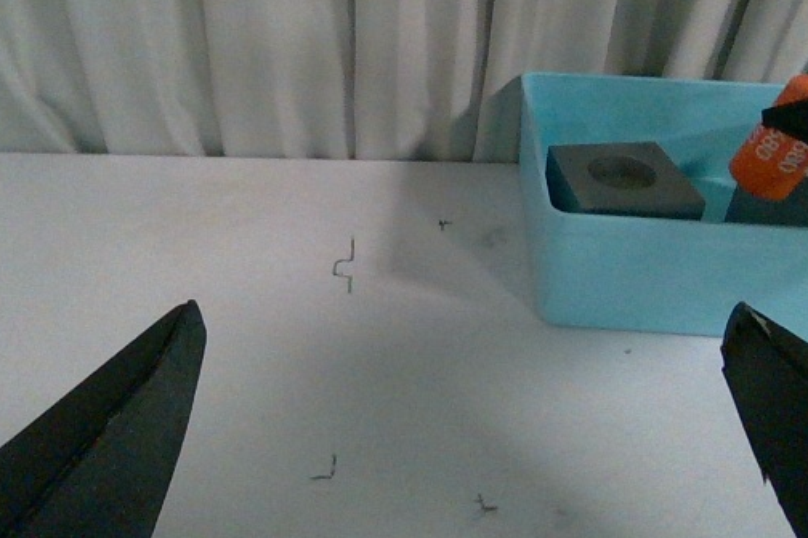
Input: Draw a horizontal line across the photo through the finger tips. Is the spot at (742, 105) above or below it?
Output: Above
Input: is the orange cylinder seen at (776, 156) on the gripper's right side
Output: Yes
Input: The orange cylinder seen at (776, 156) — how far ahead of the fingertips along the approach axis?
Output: 31.8 cm
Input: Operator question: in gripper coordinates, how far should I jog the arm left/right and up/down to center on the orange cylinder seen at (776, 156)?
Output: Right: 26.3 cm, then down: 14.3 cm
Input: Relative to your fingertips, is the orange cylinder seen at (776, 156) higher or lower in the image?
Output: Higher
